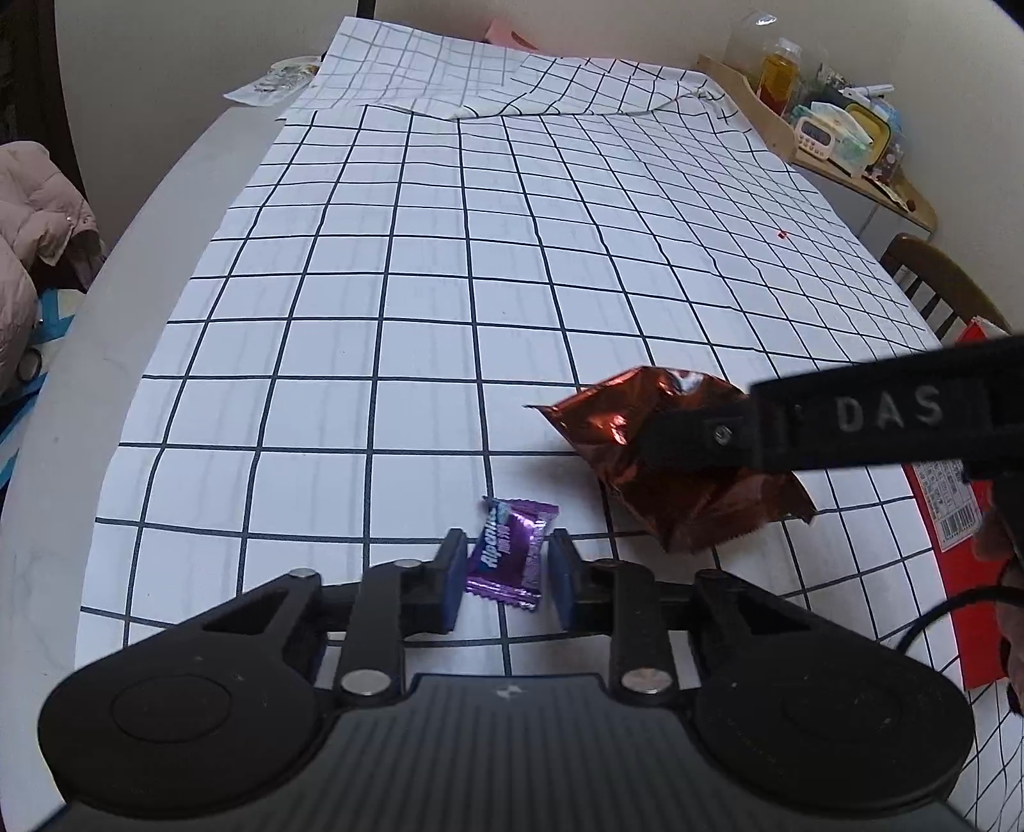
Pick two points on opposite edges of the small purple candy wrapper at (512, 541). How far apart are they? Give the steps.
Real size ≈ 3.7 cm
Edges: (500, 601), (521, 499)
Size in pixels = √((521 − 500)² + (601 − 499)²) = 104 px
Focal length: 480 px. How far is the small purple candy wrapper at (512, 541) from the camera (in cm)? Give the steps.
Distance from the camera = focal length × real size / size in pixels = 480 × 3.7 / 104 = 17.1 cm
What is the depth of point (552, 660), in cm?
15.5
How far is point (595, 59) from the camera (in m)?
0.619
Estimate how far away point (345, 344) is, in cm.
22.1
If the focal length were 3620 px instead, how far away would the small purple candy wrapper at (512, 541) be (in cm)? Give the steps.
Distance from the camera = focal length × real size / size in pixels = 3620 × 3.7 / 104 = 128.8 cm
